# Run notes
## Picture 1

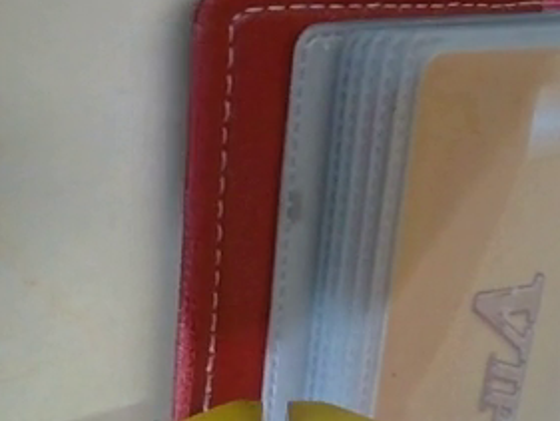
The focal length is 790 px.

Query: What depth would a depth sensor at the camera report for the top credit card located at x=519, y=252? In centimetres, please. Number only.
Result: 11.1
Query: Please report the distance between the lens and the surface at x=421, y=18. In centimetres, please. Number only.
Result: 9.7
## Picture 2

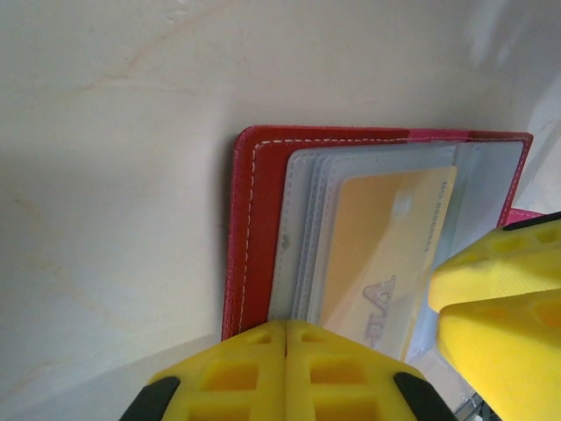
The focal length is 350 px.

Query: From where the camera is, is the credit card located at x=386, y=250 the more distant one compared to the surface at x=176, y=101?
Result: Yes
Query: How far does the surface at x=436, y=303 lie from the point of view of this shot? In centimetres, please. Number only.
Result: 12.3
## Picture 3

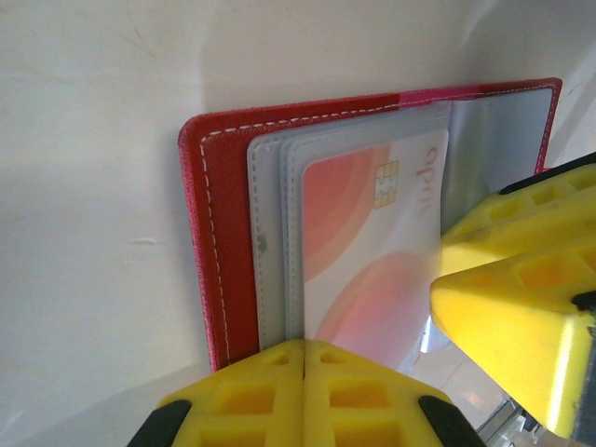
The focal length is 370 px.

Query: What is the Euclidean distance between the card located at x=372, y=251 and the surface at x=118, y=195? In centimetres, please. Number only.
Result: 6.2
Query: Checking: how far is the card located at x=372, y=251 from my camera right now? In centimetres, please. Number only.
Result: 9.6
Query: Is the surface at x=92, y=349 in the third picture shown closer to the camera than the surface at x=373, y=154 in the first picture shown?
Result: Yes
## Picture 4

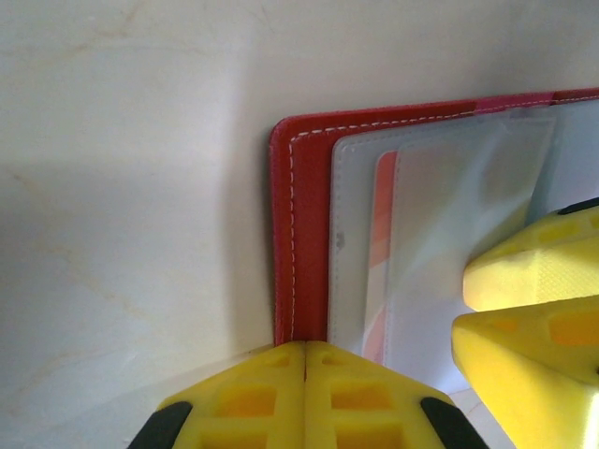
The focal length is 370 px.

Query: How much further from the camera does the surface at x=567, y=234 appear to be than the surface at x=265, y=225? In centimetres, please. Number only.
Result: 2.8
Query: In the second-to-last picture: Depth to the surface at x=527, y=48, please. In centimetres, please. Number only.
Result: 13.3
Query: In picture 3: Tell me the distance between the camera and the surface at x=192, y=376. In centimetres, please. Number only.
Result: 8.3
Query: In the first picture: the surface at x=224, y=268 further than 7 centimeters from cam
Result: Yes
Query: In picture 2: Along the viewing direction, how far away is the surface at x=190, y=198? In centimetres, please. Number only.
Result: 7.0
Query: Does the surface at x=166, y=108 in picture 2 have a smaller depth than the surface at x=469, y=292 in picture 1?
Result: Yes
